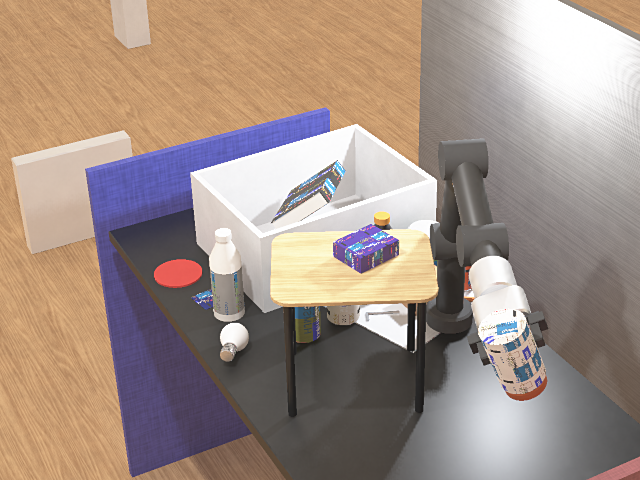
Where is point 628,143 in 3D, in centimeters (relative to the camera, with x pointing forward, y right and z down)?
(219.2, 56.5, -17.7)

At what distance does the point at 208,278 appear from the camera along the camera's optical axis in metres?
2.41

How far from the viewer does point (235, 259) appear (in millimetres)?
2224

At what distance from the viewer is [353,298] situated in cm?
190.4

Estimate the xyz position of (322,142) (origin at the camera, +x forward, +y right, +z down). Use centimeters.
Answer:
(256.2, 0.5, -20.9)

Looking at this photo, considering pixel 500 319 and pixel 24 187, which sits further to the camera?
pixel 24 187

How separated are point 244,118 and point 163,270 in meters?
2.37

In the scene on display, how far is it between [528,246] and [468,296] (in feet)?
1.04

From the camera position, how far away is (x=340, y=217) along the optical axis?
2.29 metres

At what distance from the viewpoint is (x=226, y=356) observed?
7.050 ft

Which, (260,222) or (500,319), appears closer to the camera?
(500,319)

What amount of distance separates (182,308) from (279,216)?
262 millimetres

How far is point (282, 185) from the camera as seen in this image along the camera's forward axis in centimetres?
255.8

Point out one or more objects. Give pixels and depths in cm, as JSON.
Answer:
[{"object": "bottle", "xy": [226, 278], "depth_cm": 223.1}, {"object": "box", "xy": [366, 248], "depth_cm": 197.1}]

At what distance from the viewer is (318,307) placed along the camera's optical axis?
2191mm

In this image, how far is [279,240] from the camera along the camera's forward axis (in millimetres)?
2057

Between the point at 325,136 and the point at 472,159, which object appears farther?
the point at 325,136

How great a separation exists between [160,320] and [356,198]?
0.56 meters
